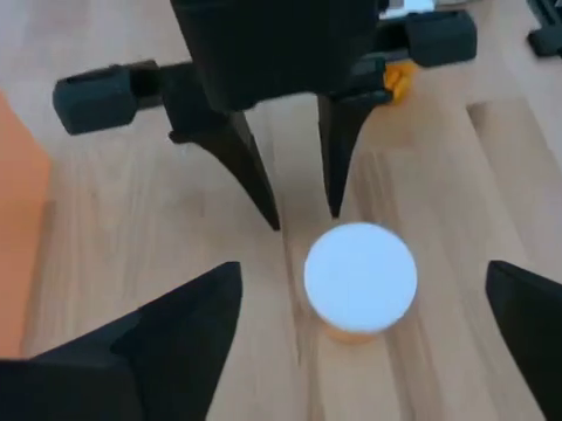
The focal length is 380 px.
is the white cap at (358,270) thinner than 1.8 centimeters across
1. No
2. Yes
1.
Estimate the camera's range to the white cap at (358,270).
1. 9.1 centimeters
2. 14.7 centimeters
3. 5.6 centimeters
2.
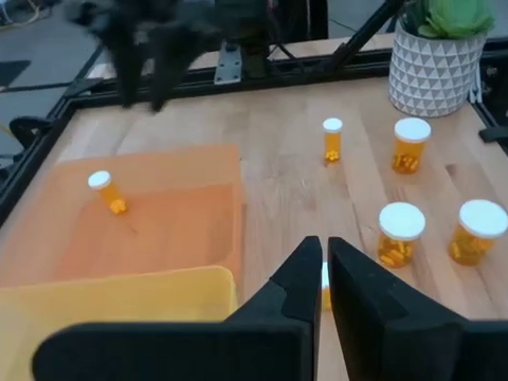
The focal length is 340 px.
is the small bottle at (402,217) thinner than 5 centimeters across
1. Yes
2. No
1.
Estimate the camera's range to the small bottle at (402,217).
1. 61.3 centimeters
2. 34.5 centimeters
2.
